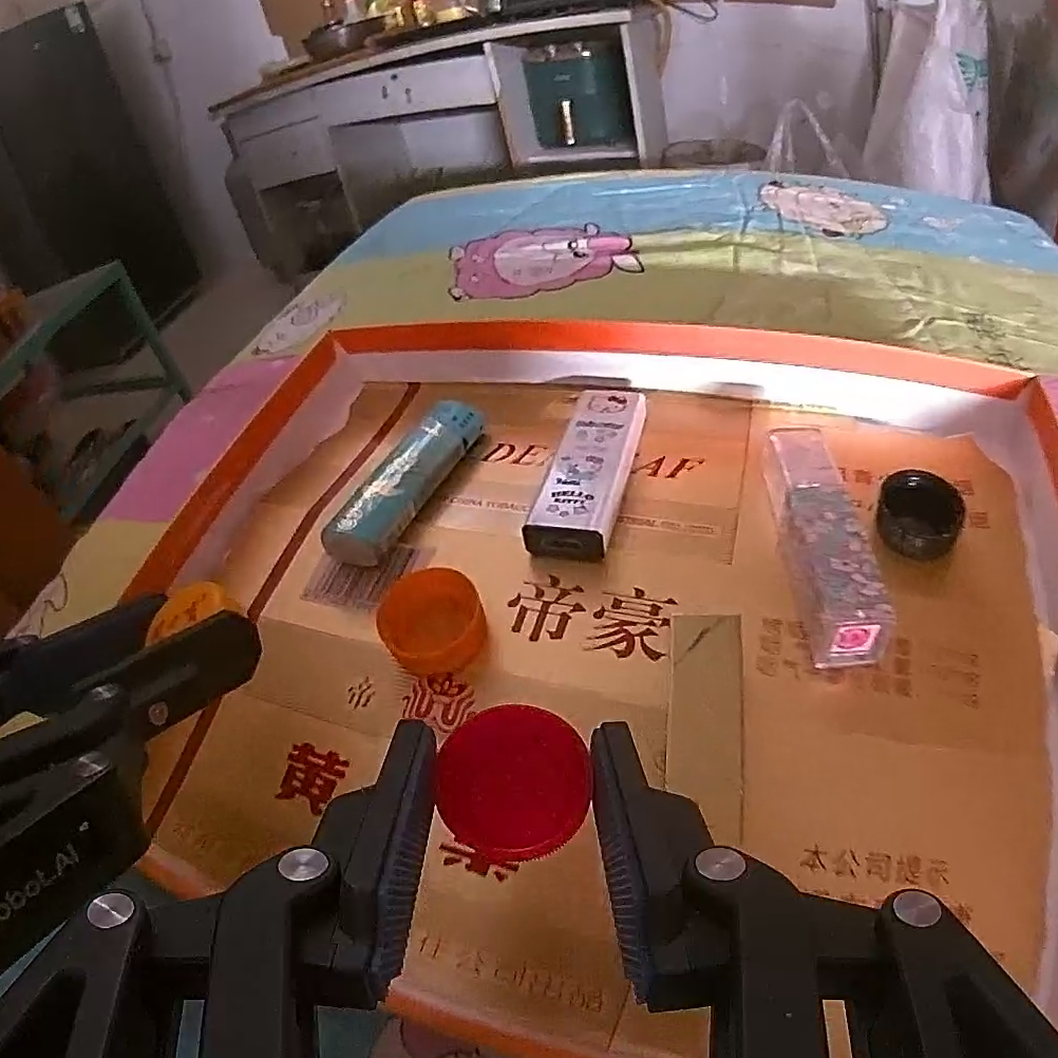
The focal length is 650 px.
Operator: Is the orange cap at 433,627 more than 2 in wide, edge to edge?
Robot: no
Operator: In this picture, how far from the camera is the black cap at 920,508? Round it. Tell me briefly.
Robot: 7 in.
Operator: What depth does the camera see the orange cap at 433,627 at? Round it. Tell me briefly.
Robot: Maybe 7 in.
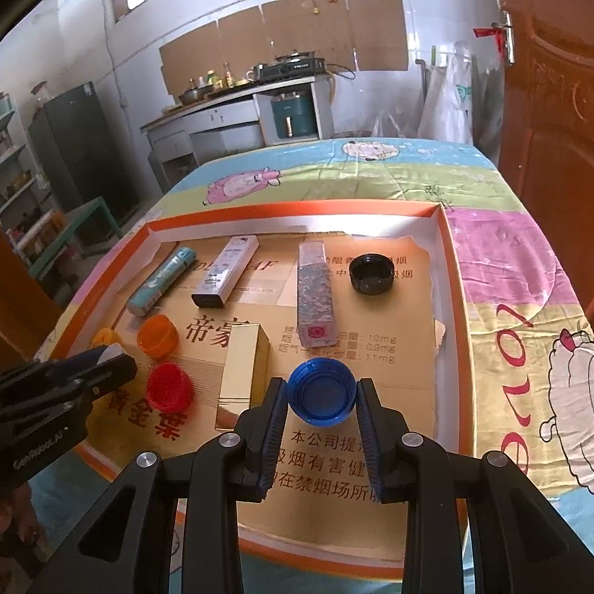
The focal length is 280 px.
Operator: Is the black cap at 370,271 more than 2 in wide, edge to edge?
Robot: no
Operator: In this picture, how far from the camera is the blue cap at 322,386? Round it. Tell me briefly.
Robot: 5 in.
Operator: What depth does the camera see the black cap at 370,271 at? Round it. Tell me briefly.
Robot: Maybe 7 in.
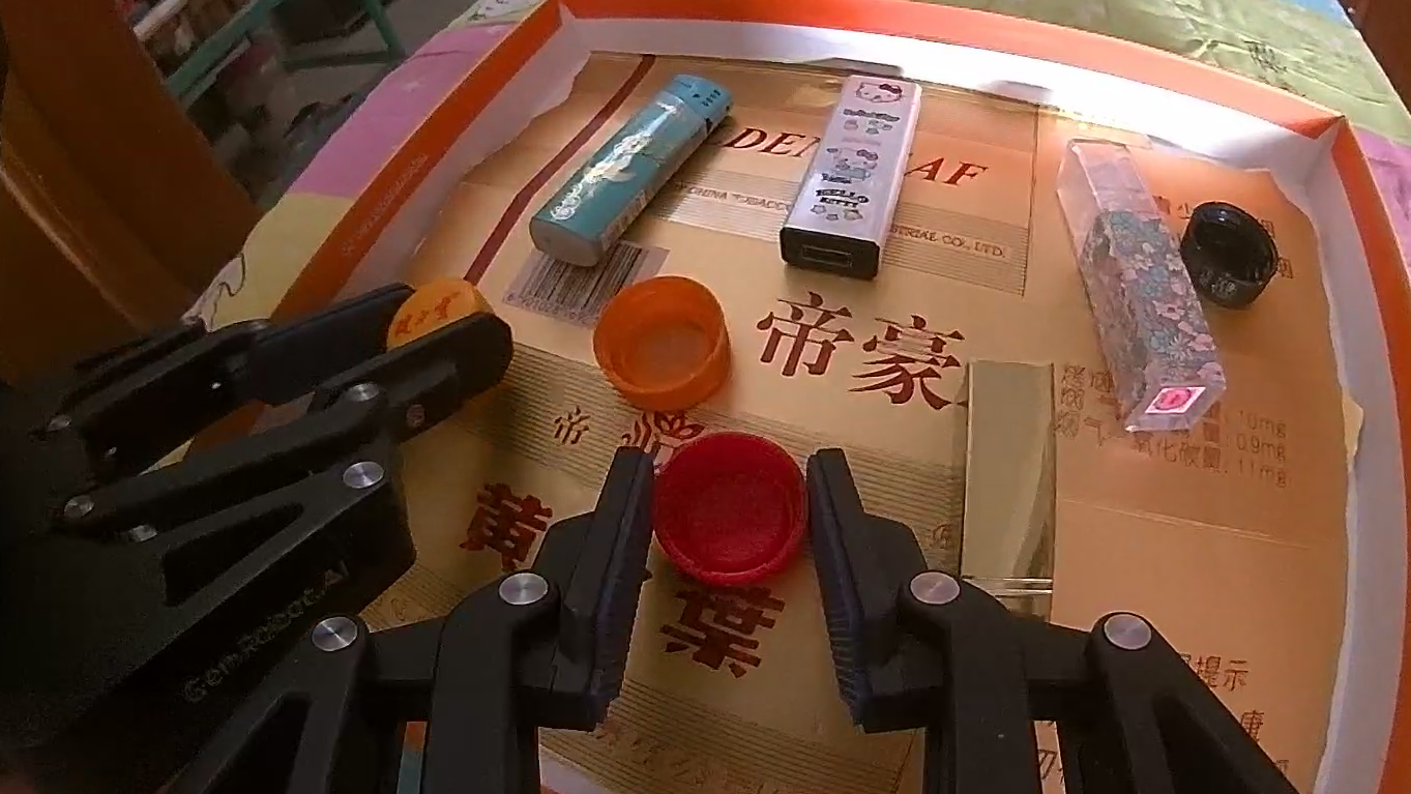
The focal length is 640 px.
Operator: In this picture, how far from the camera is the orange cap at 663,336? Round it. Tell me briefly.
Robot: 6 in.
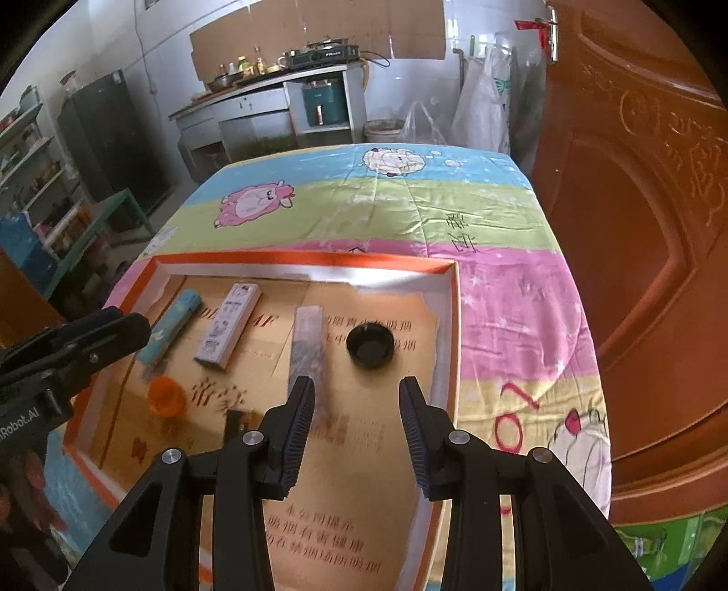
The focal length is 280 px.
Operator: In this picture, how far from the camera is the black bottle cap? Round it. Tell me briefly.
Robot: 7 in.
